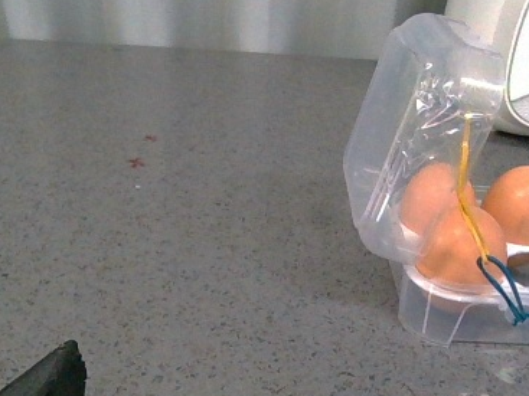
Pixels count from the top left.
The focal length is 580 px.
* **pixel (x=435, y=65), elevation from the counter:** 13.0 cm
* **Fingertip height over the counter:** 11.4 cm
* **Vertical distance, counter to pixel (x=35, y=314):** 0.0 cm
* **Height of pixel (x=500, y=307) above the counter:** 2.9 cm
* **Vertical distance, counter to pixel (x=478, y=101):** 12.0 cm
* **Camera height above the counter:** 18.5 cm
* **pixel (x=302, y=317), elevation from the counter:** 0.0 cm
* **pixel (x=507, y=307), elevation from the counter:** 3.0 cm
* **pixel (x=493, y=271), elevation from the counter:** 4.2 cm
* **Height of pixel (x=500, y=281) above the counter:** 3.8 cm
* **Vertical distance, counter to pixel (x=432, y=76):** 12.7 cm
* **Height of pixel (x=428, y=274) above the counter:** 3.4 cm
